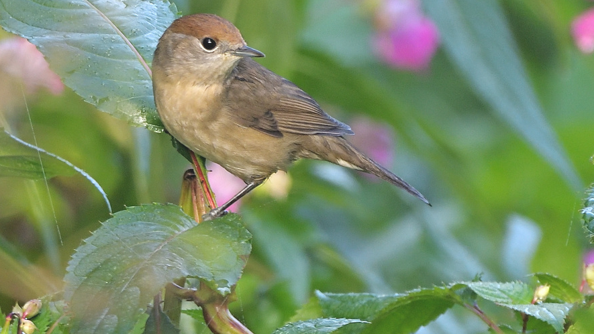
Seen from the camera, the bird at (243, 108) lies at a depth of 58.3 cm.
